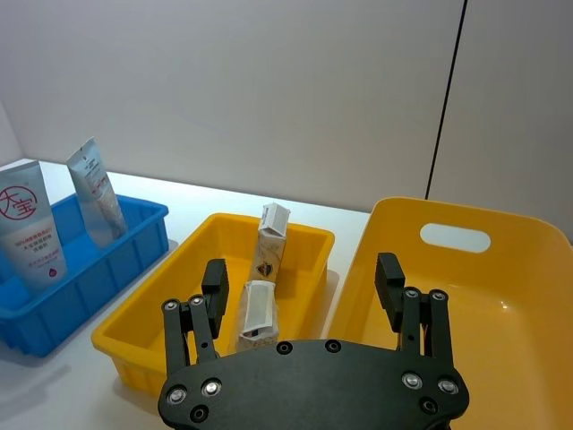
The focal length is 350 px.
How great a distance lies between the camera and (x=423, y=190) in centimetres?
59.2

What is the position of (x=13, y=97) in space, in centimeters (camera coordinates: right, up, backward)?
(-61.8, 26.4, -78.5)

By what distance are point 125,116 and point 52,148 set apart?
262 millimetres

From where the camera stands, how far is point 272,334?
0.905ft

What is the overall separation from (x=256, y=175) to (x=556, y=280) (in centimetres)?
49.5

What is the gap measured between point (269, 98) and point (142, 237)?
30.7 centimetres

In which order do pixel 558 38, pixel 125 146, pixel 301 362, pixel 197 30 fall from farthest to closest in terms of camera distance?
pixel 125 146 > pixel 197 30 > pixel 558 38 > pixel 301 362

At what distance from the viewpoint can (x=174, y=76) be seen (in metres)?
0.634

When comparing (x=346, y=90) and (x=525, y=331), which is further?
(x=346, y=90)

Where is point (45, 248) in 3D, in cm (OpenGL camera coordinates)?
(-27.5, -3.9, -39.4)

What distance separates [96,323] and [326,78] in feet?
1.543

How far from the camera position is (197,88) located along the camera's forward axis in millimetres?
632

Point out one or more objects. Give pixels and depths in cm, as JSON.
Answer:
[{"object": "pale-blue tube", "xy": [31, 235], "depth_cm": 37.9}]

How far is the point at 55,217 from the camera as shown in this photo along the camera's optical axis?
52.7cm

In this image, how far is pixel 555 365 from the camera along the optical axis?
329 millimetres

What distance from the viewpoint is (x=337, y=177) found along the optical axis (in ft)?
2.084

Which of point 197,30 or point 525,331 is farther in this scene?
point 197,30

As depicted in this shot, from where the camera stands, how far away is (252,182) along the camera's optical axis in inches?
27.63
